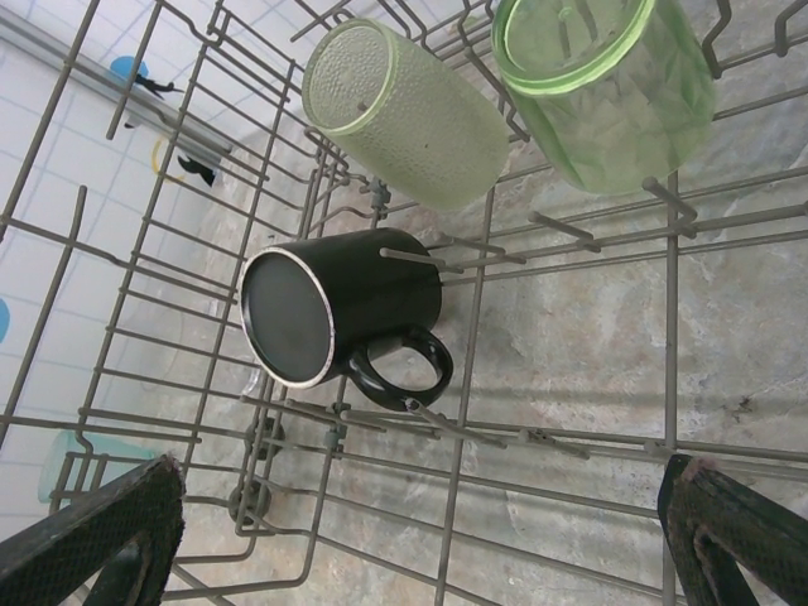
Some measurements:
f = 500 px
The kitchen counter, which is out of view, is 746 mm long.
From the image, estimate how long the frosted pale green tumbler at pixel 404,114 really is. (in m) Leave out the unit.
0.130

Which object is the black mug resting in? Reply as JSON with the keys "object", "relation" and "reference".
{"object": "black mug", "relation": "in", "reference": "wire dish rack"}

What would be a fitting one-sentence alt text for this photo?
A gripper reaches into a wire dish rack holding a black mug and green tumblers.

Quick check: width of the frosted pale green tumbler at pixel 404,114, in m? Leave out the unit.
0.069

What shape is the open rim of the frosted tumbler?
Round

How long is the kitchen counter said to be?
746 mm

